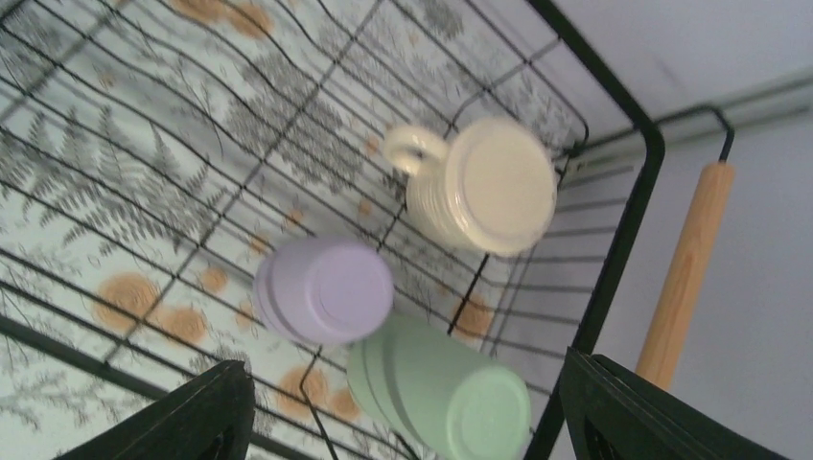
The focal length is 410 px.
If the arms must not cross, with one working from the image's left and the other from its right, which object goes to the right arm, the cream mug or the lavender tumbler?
the cream mug

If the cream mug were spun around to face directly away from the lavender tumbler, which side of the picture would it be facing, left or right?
right

